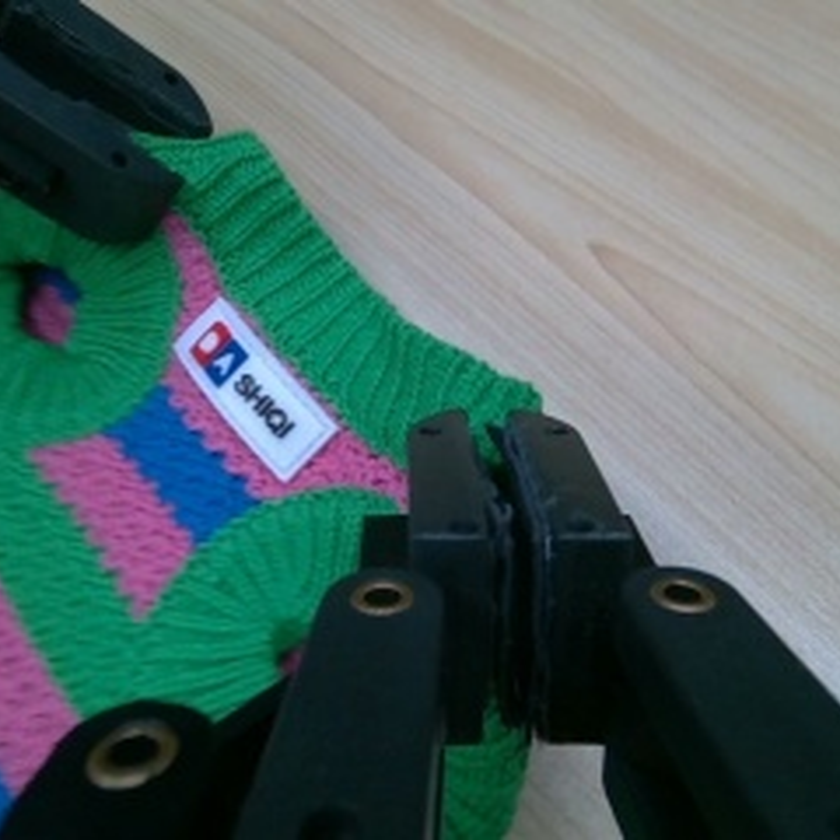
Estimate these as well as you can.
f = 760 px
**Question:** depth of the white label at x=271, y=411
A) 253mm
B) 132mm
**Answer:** B

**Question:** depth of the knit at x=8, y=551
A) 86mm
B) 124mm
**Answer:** B

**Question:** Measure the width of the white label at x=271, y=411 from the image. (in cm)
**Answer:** 1.3cm

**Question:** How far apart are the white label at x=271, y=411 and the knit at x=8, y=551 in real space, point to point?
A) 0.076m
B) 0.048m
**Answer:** B

